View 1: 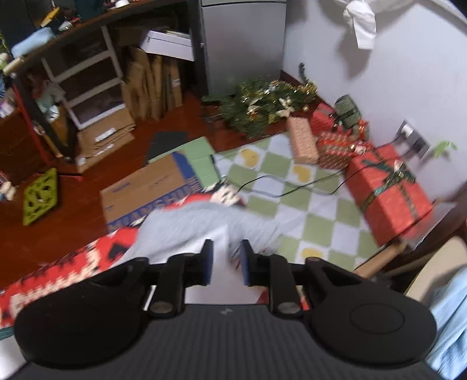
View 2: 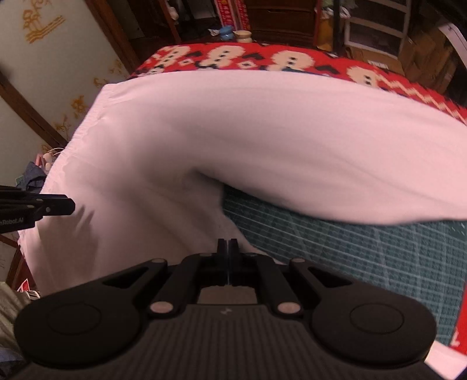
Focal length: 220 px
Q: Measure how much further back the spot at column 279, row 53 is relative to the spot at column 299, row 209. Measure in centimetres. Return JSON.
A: {"result_cm": 13.8}
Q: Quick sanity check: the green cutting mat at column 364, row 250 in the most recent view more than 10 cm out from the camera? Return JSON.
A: {"result": true}
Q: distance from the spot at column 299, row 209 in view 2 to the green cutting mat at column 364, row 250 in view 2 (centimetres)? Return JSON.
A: {"result_cm": 7.9}
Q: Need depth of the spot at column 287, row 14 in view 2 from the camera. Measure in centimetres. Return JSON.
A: {"result_cm": 100.4}
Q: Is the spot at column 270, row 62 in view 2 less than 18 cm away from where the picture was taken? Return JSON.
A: {"result": false}
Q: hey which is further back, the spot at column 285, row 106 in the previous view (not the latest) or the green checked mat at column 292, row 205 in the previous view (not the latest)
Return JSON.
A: {"result": "spot at column 285, row 106 in the previous view (not the latest)"}
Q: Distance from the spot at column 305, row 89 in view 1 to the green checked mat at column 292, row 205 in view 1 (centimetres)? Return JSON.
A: {"result_cm": 70.4}
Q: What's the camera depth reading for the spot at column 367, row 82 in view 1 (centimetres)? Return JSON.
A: {"result_cm": 76.2}
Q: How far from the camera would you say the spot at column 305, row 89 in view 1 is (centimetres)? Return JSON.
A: {"result_cm": 107.6}
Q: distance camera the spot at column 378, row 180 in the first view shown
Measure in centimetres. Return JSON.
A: {"result_cm": 63.8}
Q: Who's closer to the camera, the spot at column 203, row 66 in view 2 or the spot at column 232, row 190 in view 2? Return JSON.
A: {"result": "spot at column 232, row 190 in view 2"}
